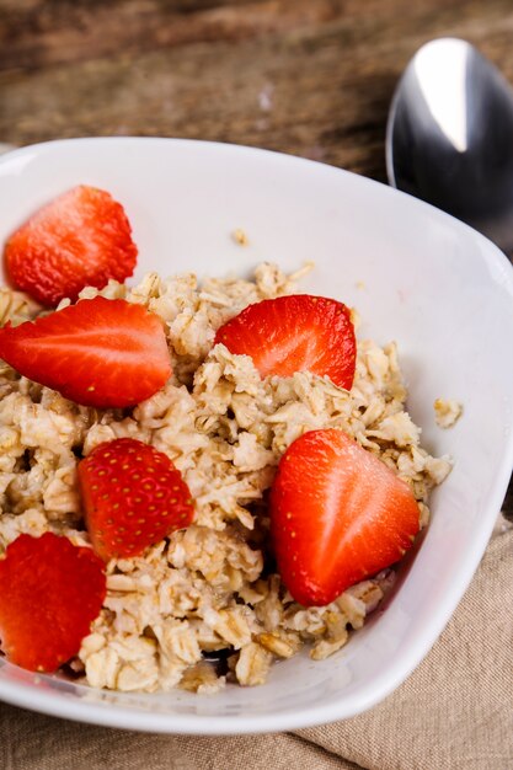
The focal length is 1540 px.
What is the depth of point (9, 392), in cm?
33.2
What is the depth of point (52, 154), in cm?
35.5
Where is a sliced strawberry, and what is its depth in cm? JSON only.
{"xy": [336, 515], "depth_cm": 30.7}
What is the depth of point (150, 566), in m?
0.308
